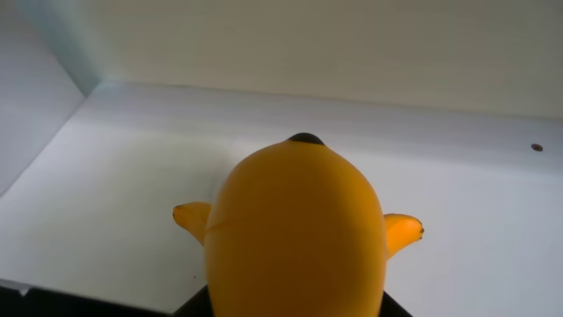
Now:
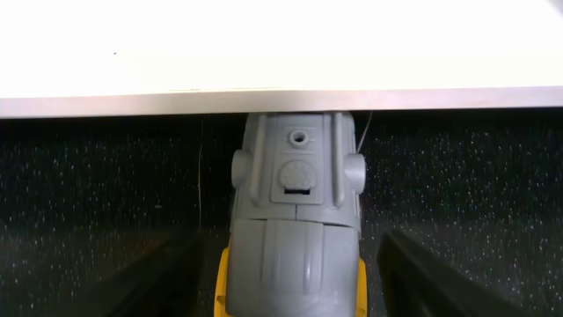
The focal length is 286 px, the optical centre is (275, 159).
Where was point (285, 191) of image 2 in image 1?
out of view
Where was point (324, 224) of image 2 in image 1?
out of view
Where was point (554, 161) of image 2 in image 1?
out of view
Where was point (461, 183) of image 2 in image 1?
out of view
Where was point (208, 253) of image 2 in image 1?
on the gripper
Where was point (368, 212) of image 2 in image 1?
out of view
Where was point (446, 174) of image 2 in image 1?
out of view
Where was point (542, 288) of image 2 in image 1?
out of view
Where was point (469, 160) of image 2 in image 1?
out of view
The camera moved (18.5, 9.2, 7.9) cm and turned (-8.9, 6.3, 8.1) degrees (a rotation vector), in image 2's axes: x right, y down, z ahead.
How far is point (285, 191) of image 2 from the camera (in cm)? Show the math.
Match in image 1: out of view, so can't triangulate
Depth ≈ 8.9 cm
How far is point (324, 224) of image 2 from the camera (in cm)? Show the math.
Match in image 1: out of view, so can't triangulate
Depth ≈ 8.7 cm
